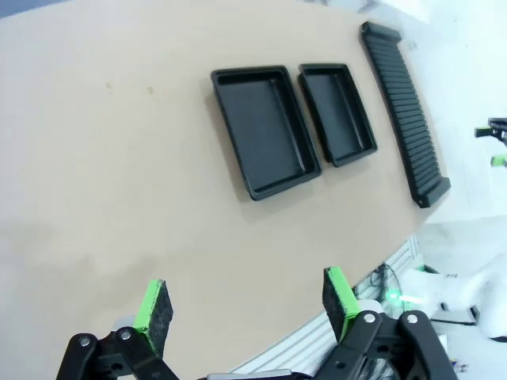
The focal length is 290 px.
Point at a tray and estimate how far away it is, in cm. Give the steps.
Location: (264, 122)
Endpoints: (248, 68), (287, 188)
Size in the image = sqrt((287 - 248)**2 + (188 - 68)**2) = 126 px
Actual size ~ 19.0 cm
Depth = focal length * actual size / size in the image = 290 * 19.0 / 126 = 43.7 cm
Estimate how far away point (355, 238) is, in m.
0.51
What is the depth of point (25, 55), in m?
0.26
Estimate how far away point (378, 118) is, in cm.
59.4
